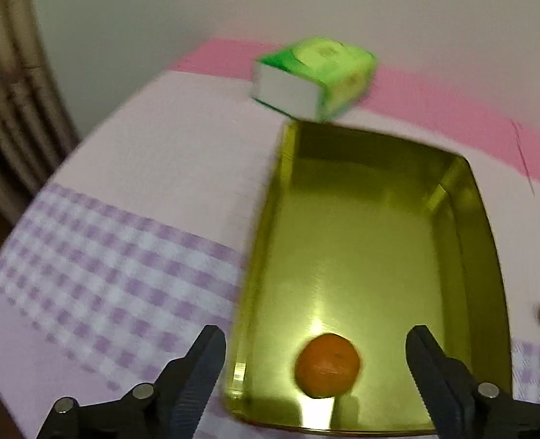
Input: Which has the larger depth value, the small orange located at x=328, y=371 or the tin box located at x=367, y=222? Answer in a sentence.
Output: The tin box sits farther back.
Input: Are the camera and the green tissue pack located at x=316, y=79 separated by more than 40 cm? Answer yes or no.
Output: no
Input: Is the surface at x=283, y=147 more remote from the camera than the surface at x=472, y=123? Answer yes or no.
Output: no
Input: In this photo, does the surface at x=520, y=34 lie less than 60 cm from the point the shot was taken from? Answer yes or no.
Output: yes
